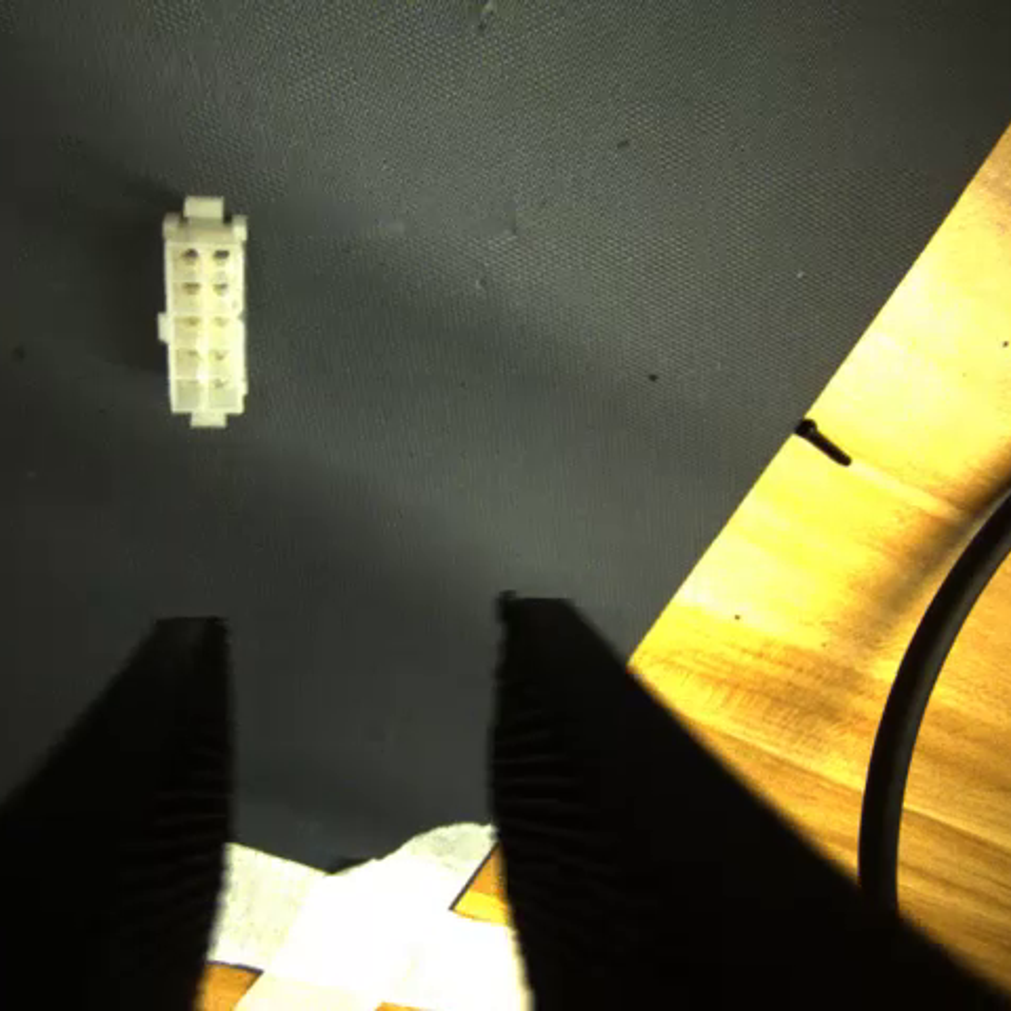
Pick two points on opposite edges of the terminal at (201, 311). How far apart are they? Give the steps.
True size ~ 1.1 cm
Edge pixels: (161, 311), (245, 311)
Size in pixels = 245 - 161 = 84 px
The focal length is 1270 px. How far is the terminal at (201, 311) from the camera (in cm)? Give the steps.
Depth = focal length * true size / size in pixels = 1270 * 1.1 / 84 = 16.6 cm
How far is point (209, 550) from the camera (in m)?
0.20
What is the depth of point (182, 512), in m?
0.19
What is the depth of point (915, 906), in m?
0.24
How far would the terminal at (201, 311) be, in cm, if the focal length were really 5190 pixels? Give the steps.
Depth = focal length * true size / size in pixels = 5190 * 1.1 / 84 = 68.0 cm
